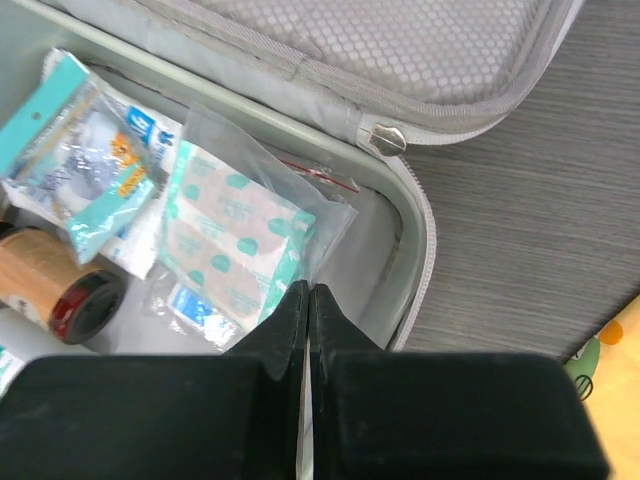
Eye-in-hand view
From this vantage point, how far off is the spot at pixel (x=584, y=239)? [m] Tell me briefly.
0.21 m from the camera.

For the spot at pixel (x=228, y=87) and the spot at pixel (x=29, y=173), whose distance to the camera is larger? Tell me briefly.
The spot at pixel (x=29, y=173), by depth.

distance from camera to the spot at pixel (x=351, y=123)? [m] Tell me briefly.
Looks like 0.14 m.

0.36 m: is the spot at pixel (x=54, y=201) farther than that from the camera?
nope

